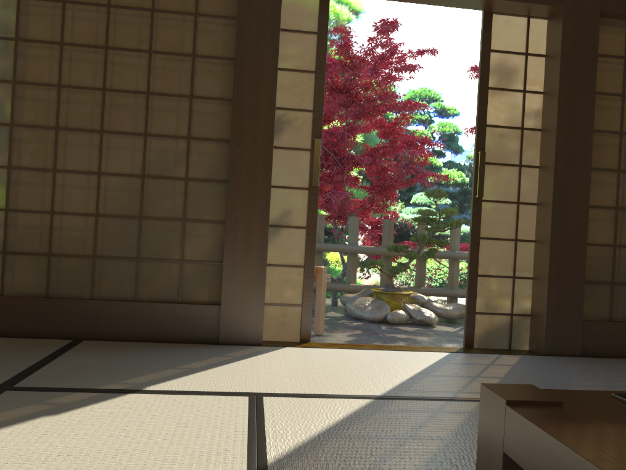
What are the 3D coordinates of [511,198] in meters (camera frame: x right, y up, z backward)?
(1.33, 0.24, -3.66)

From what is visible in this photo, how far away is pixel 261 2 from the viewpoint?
3271 millimetres

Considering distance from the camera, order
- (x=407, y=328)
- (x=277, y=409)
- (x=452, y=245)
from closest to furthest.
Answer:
(x=277, y=409) < (x=407, y=328) < (x=452, y=245)

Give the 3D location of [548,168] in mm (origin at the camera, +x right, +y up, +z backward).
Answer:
(1528, 430, -3546)

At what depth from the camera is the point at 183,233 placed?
3.31 meters

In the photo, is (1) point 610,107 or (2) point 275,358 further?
(1) point 610,107

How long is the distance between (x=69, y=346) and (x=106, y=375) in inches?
26.1

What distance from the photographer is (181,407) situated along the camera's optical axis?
81.0 inches

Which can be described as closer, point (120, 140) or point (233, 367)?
point (233, 367)

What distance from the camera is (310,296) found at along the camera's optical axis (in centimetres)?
350

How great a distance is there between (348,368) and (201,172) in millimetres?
1464

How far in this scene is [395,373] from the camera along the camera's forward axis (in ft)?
9.08

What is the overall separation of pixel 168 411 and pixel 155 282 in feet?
4.62

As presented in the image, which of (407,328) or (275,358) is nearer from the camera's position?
(275,358)

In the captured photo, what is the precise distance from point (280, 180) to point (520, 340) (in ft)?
6.32

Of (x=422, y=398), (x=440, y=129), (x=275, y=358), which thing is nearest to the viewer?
(x=422, y=398)

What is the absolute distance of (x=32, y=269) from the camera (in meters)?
3.22

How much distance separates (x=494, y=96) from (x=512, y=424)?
2.96 meters

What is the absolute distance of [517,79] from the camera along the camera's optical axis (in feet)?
12.0

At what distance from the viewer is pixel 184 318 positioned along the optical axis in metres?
3.27

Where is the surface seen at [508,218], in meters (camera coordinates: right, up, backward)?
(1.31, 0.11, -3.66)

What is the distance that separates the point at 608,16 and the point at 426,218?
2.46 metres

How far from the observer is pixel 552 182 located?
349 centimetres
